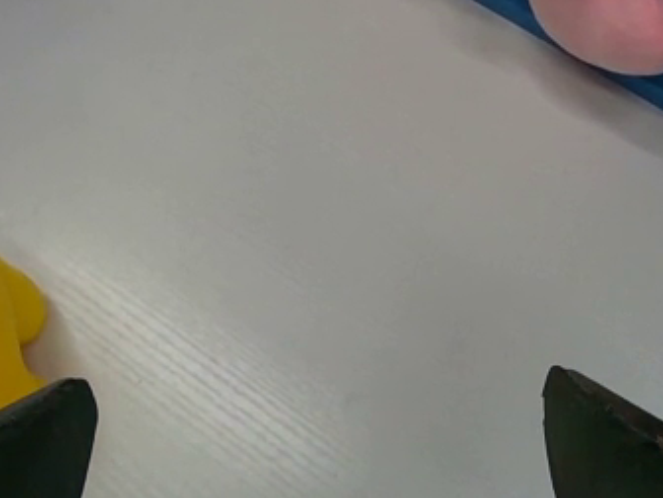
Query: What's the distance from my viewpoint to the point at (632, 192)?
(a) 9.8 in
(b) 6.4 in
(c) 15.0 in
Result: (c)
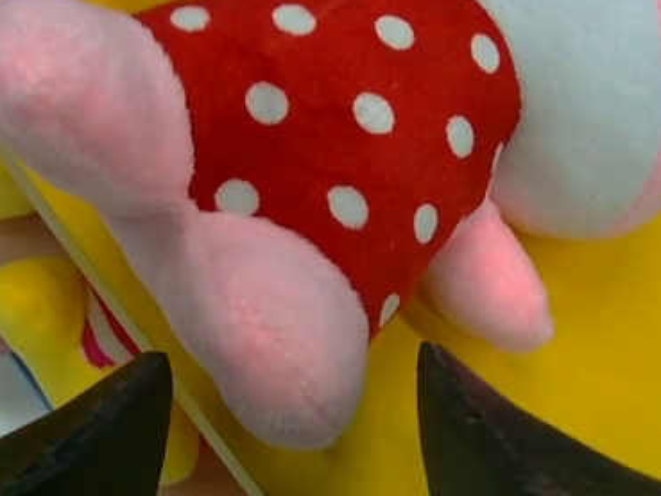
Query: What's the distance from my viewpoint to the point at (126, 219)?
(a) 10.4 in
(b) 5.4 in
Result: (b)
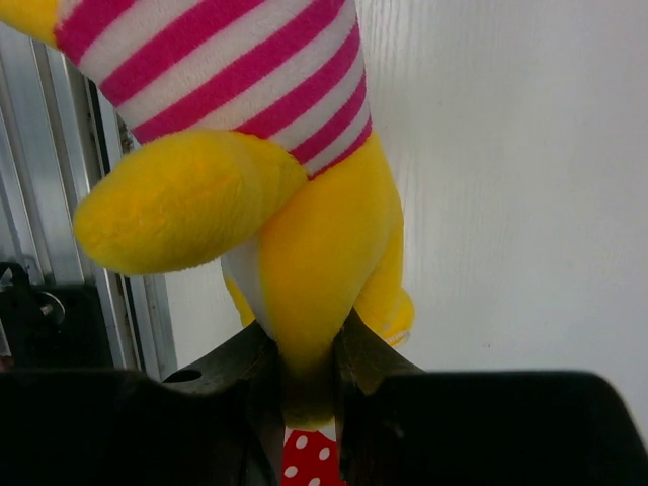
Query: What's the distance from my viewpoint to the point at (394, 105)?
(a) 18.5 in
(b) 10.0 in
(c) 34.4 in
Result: (b)
